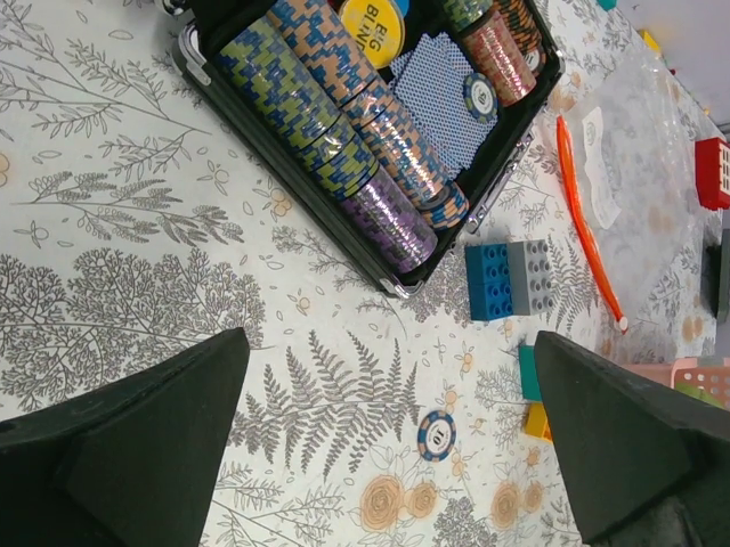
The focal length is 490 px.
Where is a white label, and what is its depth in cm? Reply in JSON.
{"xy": [606, 210], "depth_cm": 57.3}
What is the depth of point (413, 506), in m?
0.377
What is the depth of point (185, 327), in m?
0.276
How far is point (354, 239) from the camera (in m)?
0.307
